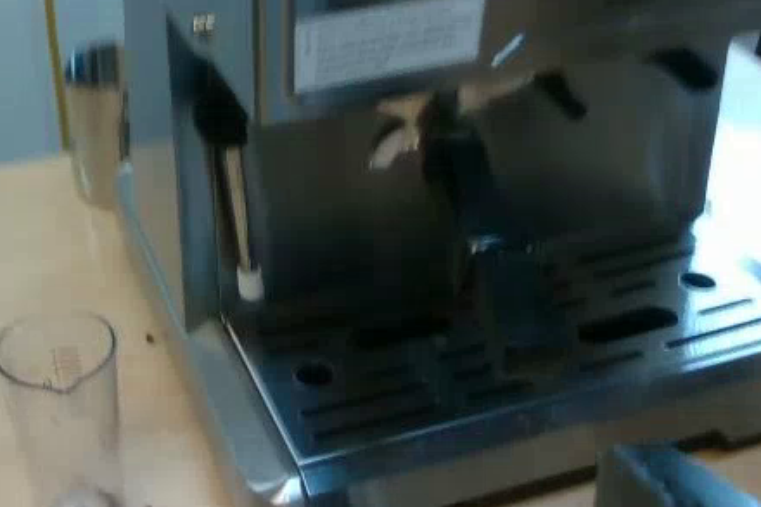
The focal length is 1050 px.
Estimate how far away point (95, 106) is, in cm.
69.5
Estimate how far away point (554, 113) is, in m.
0.539
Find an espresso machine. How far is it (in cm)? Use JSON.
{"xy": [417, 322], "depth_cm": 54.0}
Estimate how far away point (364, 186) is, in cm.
51.8
